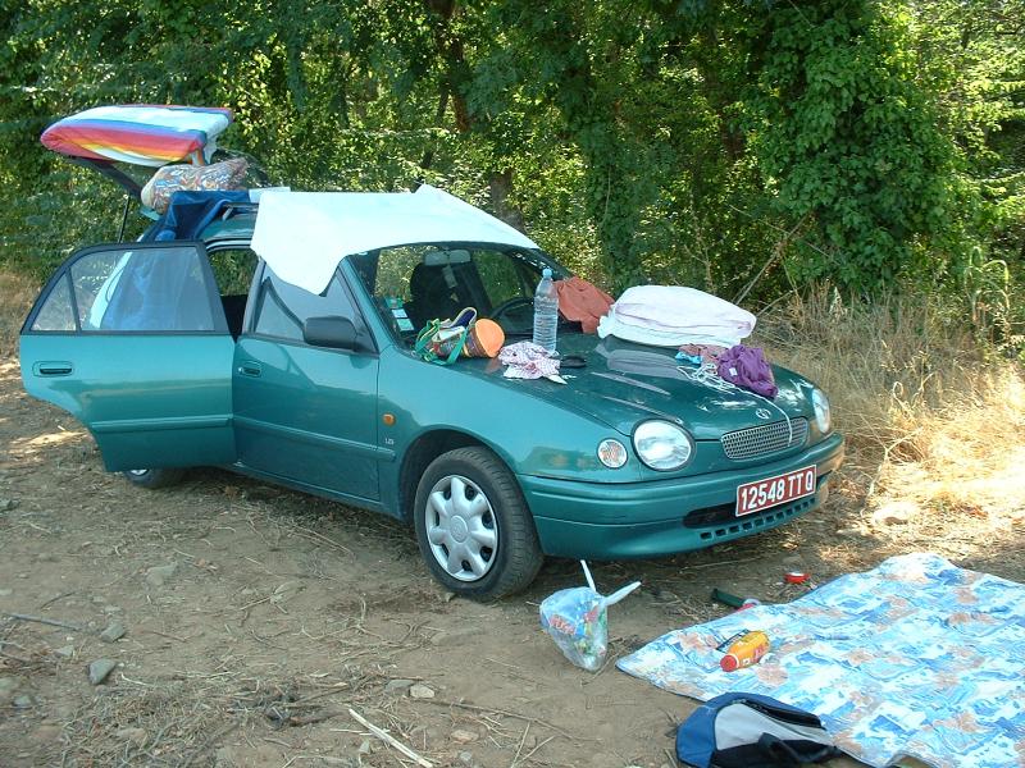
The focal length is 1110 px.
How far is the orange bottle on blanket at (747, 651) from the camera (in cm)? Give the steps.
Opposite edges: (719, 664), (769, 640)
Real size ≈ 21.2 cm
Apparent size = √((769 − 719)² + (664 − 640)²) = 55 px
Depth = focal length × real size ÷ apparent size = 1110 × 21.2 ÷ 55 = 427.9 cm
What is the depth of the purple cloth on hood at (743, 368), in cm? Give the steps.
Opposite edges: (717, 363), (778, 388)
Real size ≈ 31.3 cm
Apparent size = √((778 − 717)² + (388 − 363)²) = 66 px
Depth = focal length × real size ÷ apparent size = 1110 × 31.3 ÷ 66 = 526.4 cm
